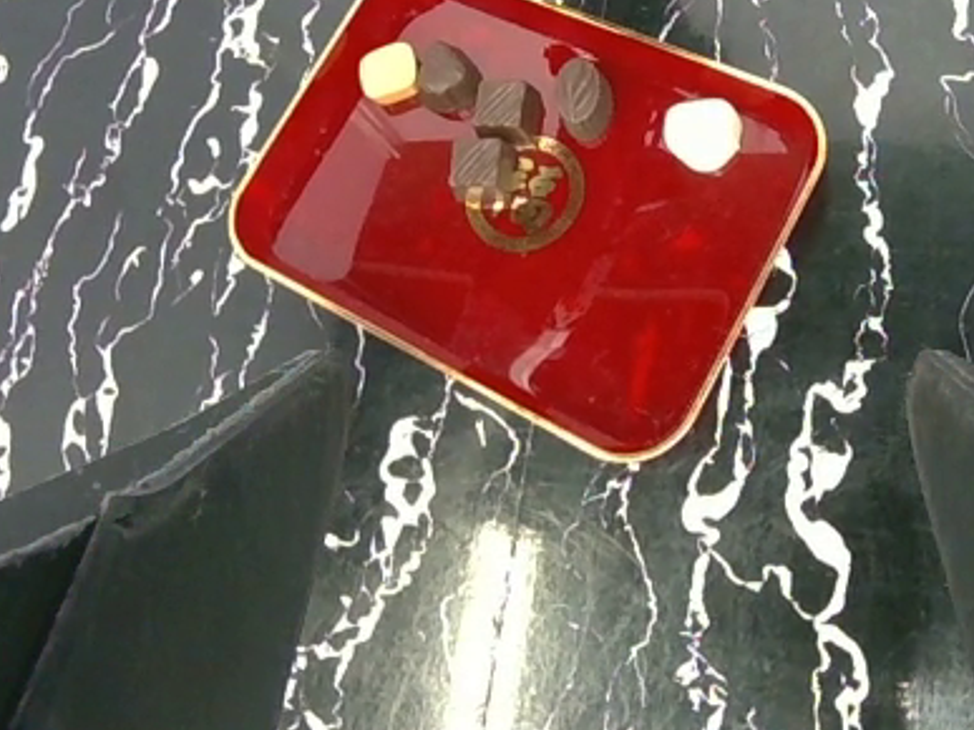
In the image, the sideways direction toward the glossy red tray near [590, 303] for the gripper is left.
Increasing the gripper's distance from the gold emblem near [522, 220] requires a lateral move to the right.
